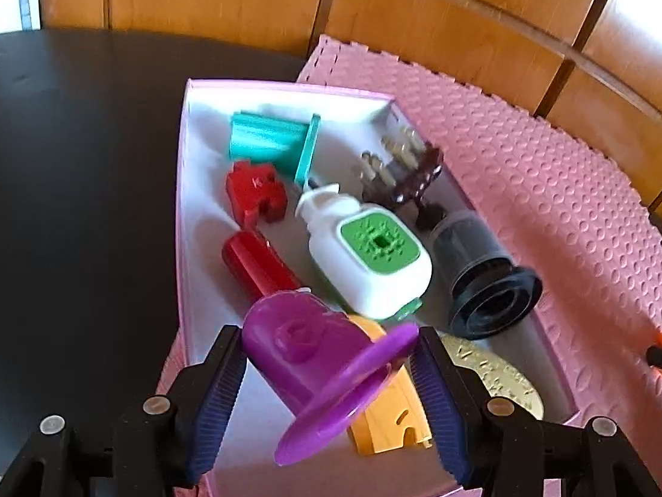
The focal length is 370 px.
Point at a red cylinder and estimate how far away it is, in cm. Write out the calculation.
Pixel: (258, 264)
Opposite edges: (239, 283), (276, 253)
Apparent span = sqrt((276 - 239)^2 + (283 - 253)^2) = 48 px
True span ≈ 2.3 cm
Depth = focal length * true span / apparent span = 370 * 2.3 / 48 = 17.7 cm
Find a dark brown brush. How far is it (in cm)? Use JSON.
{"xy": [413, 177], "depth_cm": 21.3}
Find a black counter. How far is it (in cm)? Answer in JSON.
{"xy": [17, 177], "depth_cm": 24.0}
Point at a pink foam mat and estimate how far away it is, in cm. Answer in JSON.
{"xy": [559, 201], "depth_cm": 35.8}
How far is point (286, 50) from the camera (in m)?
0.52
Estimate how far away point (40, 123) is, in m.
0.29
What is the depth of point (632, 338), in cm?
24.9
